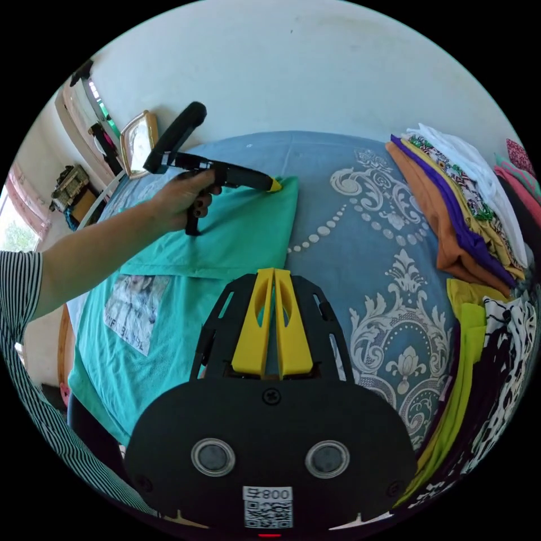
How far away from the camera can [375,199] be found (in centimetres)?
36.6

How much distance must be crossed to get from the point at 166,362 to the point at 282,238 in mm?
386

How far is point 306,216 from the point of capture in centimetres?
37.4

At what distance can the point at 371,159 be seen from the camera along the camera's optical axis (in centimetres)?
45.3

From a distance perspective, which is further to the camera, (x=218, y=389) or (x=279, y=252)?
(x=279, y=252)

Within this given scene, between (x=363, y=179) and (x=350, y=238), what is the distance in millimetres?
267

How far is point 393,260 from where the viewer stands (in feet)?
0.942

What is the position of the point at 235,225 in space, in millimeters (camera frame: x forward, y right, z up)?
(383, -97, 126)

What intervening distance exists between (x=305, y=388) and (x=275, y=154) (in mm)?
722

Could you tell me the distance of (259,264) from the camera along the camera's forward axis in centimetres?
32.3

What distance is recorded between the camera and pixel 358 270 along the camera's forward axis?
29.3cm

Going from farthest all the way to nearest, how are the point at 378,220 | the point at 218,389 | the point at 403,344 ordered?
the point at 378,220
the point at 403,344
the point at 218,389

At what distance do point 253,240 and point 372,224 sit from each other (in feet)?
0.975

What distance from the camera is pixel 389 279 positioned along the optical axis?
272 mm

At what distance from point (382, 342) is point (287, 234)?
0.953ft

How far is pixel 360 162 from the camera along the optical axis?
44.9 centimetres

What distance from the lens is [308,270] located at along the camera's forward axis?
31.2cm

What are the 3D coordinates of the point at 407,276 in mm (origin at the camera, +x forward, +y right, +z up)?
(265, 286, -2)

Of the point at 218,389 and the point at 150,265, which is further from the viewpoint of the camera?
the point at 150,265

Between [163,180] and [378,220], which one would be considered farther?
[163,180]

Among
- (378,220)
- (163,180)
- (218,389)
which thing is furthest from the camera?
(163,180)

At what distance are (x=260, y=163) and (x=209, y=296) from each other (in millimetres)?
525

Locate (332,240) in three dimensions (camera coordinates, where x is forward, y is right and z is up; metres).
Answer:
(0.333, 0.133, 0.077)
